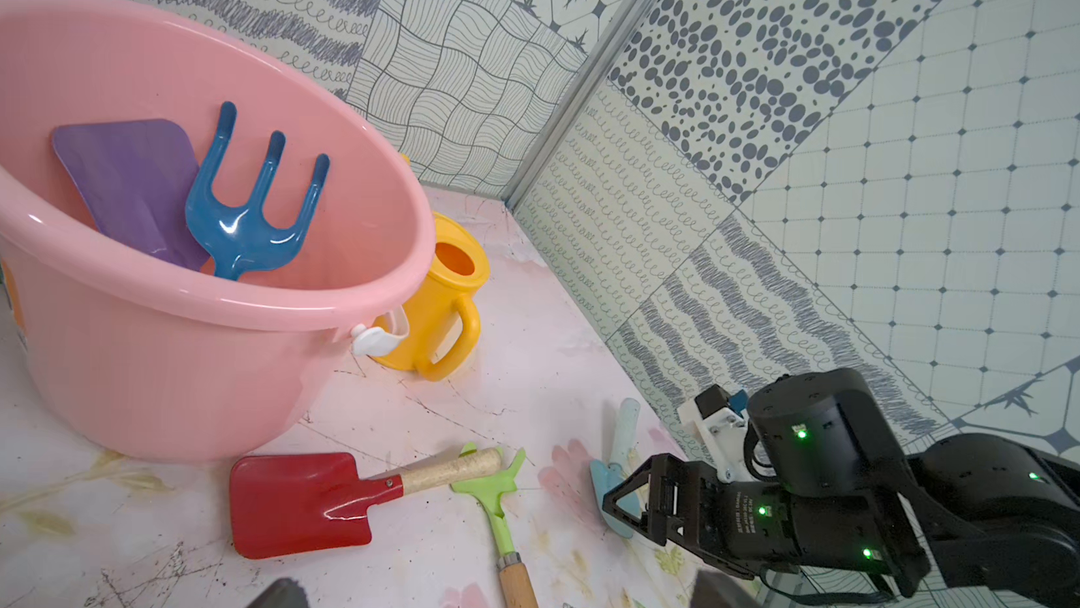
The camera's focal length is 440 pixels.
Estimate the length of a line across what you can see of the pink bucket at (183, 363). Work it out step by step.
Real size ≈ 20.0 cm
Opposite edges: (4, 272), (336, 98)
Size in pixels = √((336 - 4)² + (272 - 98)²) = 375 px
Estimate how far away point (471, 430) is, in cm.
44.6
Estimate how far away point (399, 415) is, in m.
0.408
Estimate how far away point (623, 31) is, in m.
0.721
